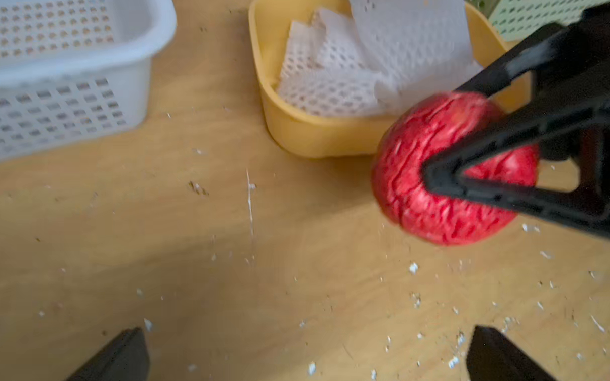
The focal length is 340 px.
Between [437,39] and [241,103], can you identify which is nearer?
[437,39]

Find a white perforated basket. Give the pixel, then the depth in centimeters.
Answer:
(145, 48), 19.0 centimeters

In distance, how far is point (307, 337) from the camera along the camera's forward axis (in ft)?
0.77

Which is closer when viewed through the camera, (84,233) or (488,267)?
(84,233)

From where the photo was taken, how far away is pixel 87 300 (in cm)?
22.0

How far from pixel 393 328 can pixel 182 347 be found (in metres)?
0.14

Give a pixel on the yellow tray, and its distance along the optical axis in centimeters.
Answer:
(308, 135), 26.2 centimeters

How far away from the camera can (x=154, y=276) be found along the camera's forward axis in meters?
0.23

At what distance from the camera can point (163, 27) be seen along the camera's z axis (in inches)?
7.69

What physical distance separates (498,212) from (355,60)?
0.18m

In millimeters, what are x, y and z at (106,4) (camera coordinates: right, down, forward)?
(-206, -181, 333)

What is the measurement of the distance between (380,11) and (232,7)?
187 mm

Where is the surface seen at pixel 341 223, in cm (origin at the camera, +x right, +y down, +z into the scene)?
(2.9, 2.3, 27.4)

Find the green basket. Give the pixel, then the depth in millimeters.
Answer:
[538, 5], 397 millimeters

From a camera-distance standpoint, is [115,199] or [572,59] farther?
[115,199]

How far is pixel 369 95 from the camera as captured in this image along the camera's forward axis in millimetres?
256

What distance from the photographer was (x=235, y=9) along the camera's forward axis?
37.1 centimetres

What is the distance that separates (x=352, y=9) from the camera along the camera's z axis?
281mm

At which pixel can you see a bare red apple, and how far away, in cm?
(413,183), 15.8 cm

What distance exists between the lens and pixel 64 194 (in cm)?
24.7
